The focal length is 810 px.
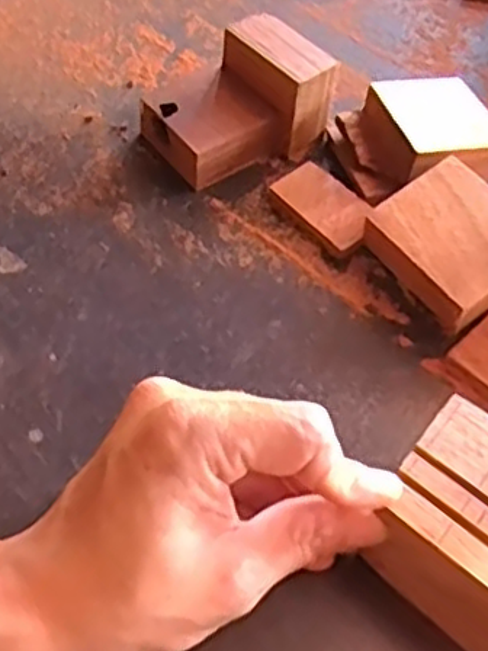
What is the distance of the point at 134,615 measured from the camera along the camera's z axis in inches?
10.62

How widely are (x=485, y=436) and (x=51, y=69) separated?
0.335 metres

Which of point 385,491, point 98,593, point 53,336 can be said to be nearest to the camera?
point 98,593

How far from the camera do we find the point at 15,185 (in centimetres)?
43.9

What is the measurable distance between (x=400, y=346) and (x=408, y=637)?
0.124 m

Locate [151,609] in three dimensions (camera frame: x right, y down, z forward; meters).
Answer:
(-0.031, 0.088, 0.272)

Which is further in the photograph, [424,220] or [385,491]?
[424,220]

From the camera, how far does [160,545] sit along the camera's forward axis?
270 millimetres

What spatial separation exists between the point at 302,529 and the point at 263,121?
22.5 cm

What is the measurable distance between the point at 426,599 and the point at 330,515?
5.8cm

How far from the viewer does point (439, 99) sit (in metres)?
0.445

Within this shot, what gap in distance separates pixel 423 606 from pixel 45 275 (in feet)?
0.722

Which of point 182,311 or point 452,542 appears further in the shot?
point 182,311

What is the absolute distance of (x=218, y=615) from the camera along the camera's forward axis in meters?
0.284

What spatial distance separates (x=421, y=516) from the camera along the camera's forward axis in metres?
0.299

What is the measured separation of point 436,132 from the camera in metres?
0.426

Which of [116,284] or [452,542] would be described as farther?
[116,284]

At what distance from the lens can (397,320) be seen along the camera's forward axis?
1.341ft

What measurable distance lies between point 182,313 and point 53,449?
91mm

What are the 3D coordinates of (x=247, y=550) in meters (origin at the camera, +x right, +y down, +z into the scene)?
(0.000, 0.073, 0.290)

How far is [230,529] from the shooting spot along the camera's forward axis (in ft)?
0.952

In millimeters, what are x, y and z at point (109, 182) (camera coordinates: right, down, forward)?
(-75, -80, 444)

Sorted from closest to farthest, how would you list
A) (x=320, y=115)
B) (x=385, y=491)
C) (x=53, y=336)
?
(x=385, y=491), (x=53, y=336), (x=320, y=115)
